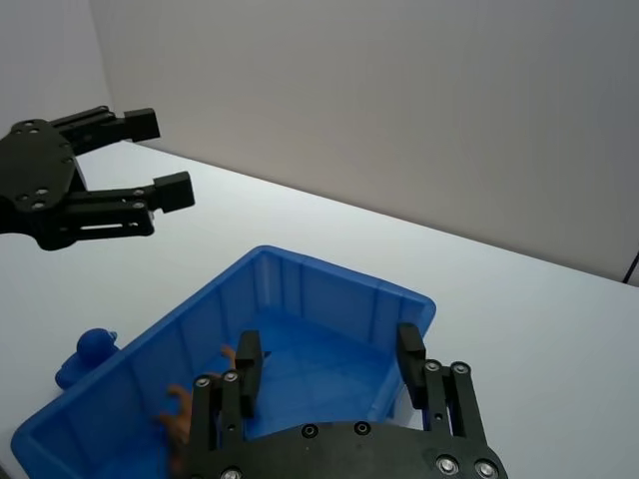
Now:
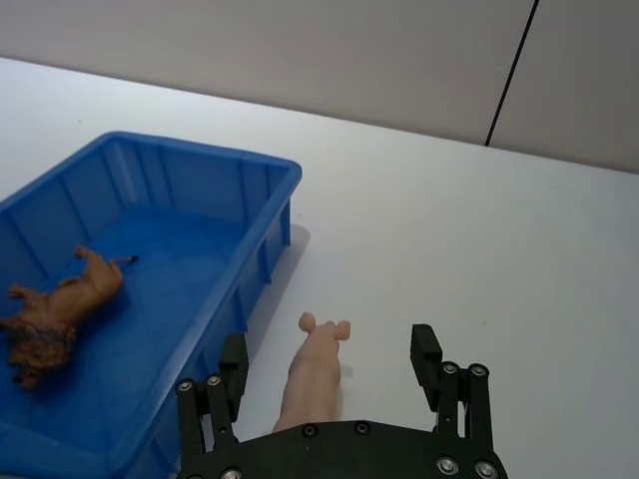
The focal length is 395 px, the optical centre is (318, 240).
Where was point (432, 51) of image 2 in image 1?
[569, 186]
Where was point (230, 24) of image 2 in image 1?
[365, 144]
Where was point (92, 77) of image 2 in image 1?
[236, 175]
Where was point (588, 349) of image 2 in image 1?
out of view
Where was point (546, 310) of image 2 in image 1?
out of view
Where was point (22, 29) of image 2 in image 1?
[191, 134]
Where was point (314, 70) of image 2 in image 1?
[440, 190]
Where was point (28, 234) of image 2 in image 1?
[187, 336]
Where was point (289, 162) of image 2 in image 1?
[424, 298]
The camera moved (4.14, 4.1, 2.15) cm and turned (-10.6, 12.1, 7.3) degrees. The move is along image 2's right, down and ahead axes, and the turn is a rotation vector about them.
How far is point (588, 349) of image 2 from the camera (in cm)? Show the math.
Match in image 1: out of view, so can't triangulate
Estimated depth ≈ 26.9 cm
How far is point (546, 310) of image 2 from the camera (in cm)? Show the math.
Match in image 1: out of view, so can't triangulate
Estimated depth ≈ 29.4 cm
